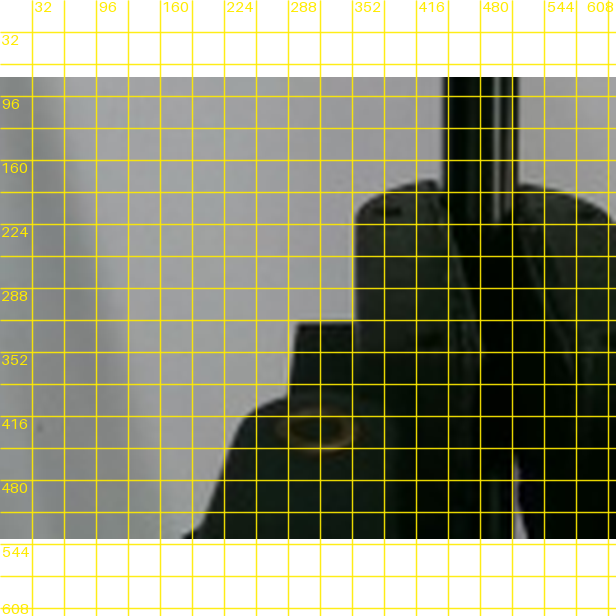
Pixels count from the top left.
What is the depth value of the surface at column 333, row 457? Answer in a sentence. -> The surface at column 333, row 457 lies at roughly 0.066 meters from the camera.
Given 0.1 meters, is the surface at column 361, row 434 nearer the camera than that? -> Yes.
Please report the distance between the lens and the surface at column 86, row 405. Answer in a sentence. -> Seen from the camera, the surface at column 86, row 405 lies at a depth of 0.179 meters.
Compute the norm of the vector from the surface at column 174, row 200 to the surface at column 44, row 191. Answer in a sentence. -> Measured in 3D, the distance from the surface at column 174, row 200 to the surface at column 44, row 191 is 0.024 meters.
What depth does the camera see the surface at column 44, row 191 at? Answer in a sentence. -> The surface at column 44, row 191 lies at roughly 0.182 meters from the camera.
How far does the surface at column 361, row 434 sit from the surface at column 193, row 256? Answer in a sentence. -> In the real scene, the surface at column 193, row 256 and the surface at column 361, row 434 are separated by 0.126 meters, point to point.
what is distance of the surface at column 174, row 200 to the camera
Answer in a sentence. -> The surface at column 174, row 200 appears at a camera distance of 0.191 meters.
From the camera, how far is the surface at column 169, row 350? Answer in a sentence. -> The range from the camera to the surface at column 169, row 350 is 0.186 meters.
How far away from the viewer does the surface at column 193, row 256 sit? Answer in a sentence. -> The estimated depth of the surface at column 193, row 256 from the camera is 0.190 meters.
